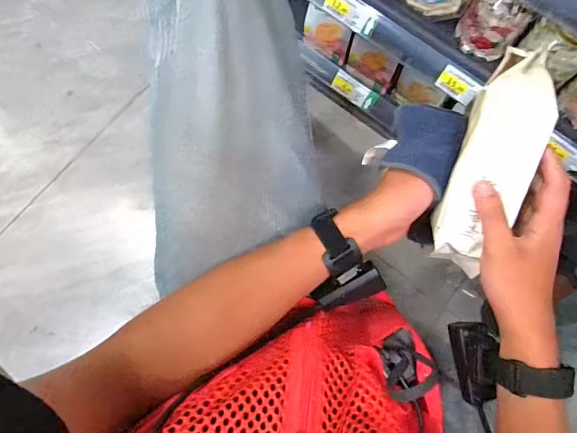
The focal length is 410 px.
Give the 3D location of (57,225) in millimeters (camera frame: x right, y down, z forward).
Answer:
(-471, 17, 849)

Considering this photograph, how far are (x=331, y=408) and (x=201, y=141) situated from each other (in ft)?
0.818

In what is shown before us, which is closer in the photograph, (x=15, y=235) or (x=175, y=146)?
(x=175, y=146)

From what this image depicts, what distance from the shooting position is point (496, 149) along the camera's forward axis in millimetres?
342

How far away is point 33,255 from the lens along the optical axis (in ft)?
2.727

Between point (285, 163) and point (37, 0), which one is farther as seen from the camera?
point (37, 0)

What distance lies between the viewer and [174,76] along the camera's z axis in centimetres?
36.0

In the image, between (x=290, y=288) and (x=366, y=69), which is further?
(x=366, y=69)

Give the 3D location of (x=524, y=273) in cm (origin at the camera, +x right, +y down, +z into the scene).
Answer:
(19.8, 4.7, 33.8)

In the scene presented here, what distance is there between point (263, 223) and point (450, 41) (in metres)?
0.441

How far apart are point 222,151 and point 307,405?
225mm

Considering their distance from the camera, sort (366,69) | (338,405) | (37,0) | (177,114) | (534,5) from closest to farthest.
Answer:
1. (338,405)
2. (177,114)
3. (534,5)
4. (366,69)
5. (37,0)

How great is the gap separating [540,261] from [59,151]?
887 millimetres

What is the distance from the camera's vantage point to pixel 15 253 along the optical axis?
83.0 centimetres

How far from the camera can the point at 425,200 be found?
383 millimetres

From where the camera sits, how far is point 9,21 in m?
0.891

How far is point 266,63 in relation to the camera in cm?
37.2

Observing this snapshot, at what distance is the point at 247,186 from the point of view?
39.4cm

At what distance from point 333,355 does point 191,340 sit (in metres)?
0.123

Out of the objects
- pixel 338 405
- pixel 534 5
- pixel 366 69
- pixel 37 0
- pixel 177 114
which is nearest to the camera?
pixel 338 405

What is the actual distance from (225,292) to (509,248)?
0.249 meters

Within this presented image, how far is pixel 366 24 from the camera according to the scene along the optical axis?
627 mm

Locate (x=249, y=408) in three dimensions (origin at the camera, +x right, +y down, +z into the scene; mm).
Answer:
(-29, 145, 317)
